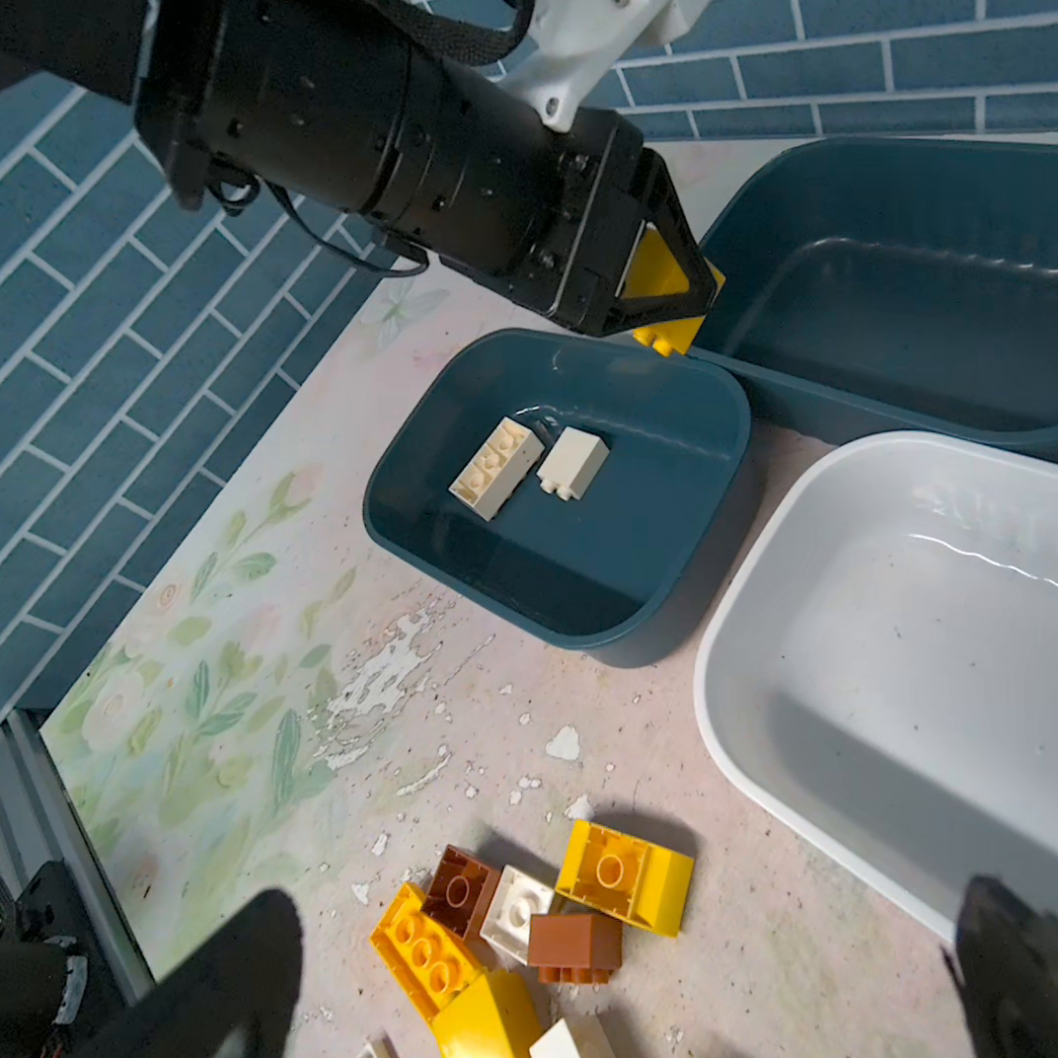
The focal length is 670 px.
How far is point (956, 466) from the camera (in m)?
0.286
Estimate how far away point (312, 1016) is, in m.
0.359
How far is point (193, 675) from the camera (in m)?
0.538
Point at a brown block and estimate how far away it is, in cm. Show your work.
Location: (570, 943)
Endpoints: (528, 947), (622, 949)
Apparent size = √((622 - 528)² + (949 - 947)²) = 94 px
Physical size ≈ 4.2 cm
Distance = focal length × physical size / apparent size = 670 × 4.2 / 94 = 29.9 cm
